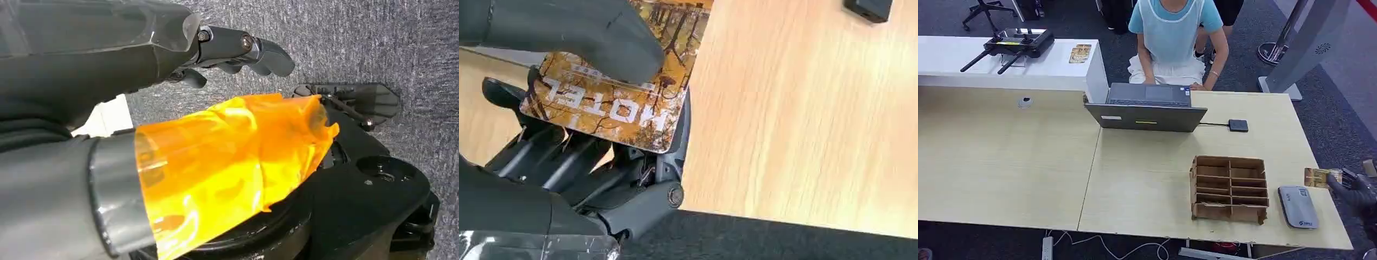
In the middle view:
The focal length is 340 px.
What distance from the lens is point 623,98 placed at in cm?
11.6

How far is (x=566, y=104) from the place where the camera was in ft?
0.381

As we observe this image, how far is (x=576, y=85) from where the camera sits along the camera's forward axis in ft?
0.386

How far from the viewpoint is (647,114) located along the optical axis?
115 millimetres

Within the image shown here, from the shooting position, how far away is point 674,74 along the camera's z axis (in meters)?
0.119

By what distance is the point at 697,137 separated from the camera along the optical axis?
284 mm

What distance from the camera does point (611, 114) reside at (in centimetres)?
11.5

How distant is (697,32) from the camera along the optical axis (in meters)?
0.123

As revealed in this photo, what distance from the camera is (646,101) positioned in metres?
0.116
